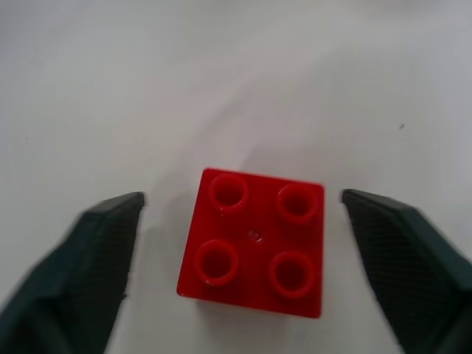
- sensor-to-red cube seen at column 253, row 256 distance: 84 mm
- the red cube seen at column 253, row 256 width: 40 mm
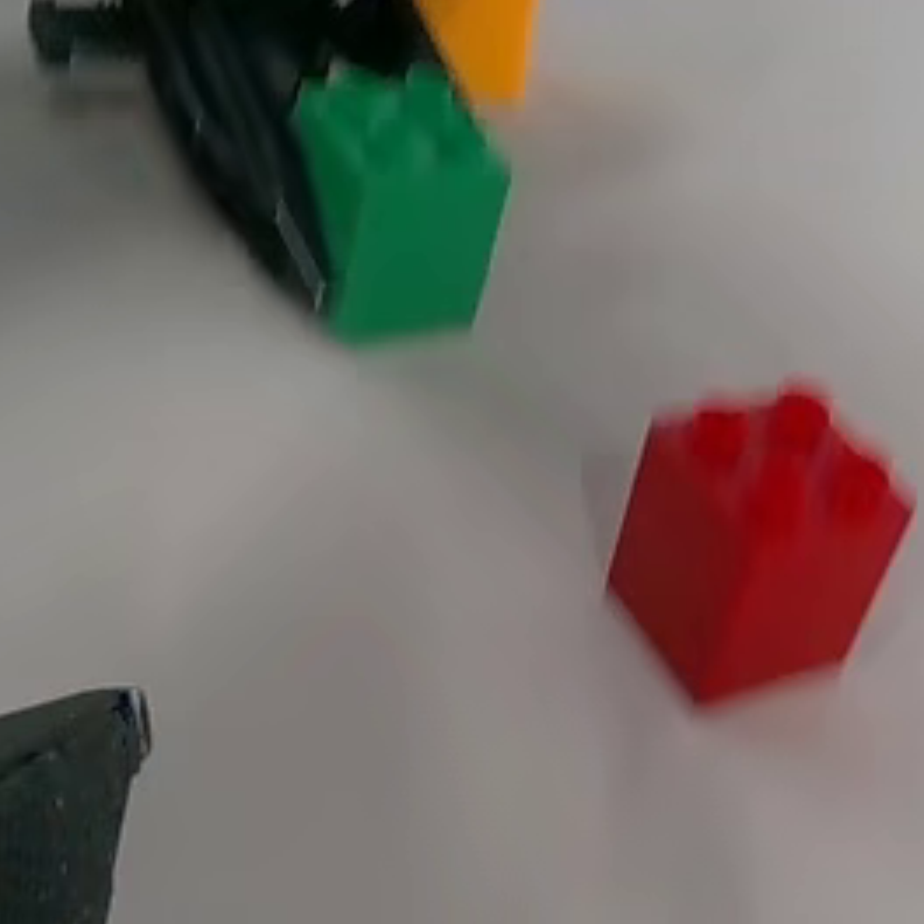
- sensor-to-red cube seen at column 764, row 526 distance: 203 mm
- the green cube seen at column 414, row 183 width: 36 mm
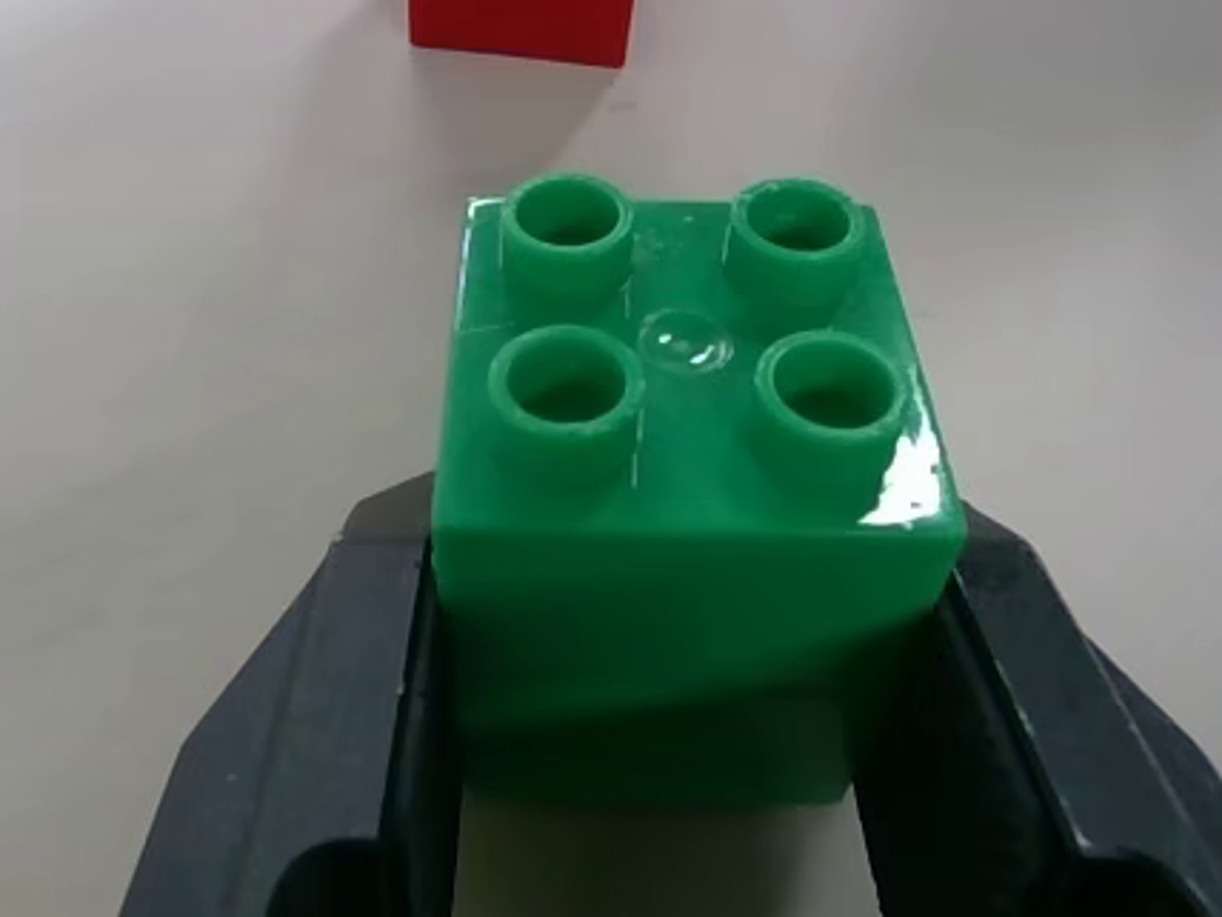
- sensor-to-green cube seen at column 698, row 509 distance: 67 mm
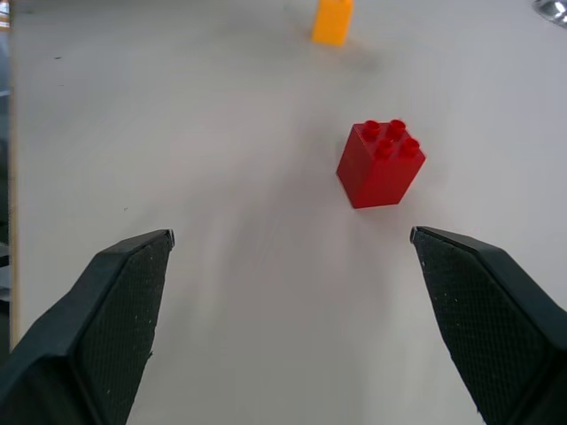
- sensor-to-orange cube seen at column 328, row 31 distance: 325 mm
